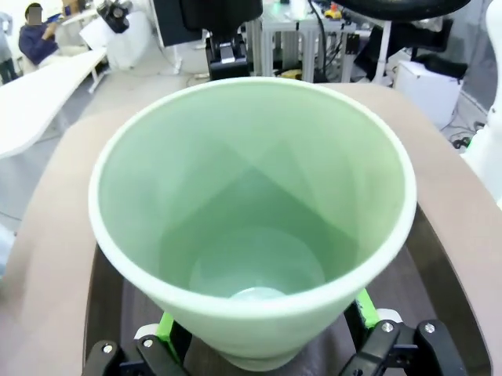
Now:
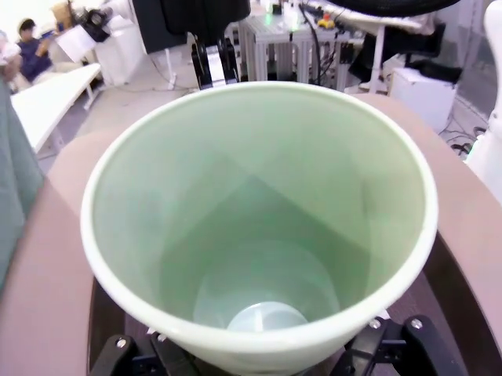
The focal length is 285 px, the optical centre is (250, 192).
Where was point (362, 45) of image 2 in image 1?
[369, 37]
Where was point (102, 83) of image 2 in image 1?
[107, 67]
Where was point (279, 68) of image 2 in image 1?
[285, 56]
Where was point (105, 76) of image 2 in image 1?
[111, 60]
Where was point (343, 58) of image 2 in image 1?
[349, 49]
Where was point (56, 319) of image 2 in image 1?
[58, 293]
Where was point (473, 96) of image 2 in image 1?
[479, 93]
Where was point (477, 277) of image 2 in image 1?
[463, 269]
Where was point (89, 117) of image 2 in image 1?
[94, 100]
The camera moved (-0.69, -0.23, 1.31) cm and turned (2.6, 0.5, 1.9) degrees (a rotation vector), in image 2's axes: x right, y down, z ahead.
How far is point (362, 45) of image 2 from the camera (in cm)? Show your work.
Same point in image 1: (369, 37)
Lens distortion: too large to triangulate
Depth by eye ≈ 214.6 cm
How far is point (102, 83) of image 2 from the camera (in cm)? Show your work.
Same point in image 1: (107, 67)
Lens distortion: too large to triangulate
Depth by eye ≈ 317.3 cm
